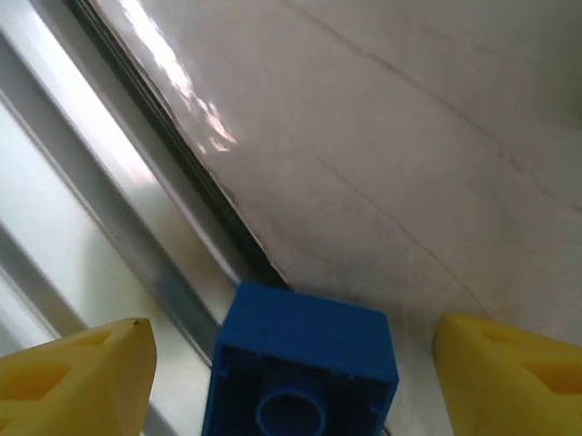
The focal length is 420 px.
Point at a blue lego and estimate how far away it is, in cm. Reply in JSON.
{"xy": [302, 363], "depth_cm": 7.4}
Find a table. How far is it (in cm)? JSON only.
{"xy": [400, 115], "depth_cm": 7.9}
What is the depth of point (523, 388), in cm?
6.2
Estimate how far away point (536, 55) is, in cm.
7.4
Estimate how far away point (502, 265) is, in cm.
8.5
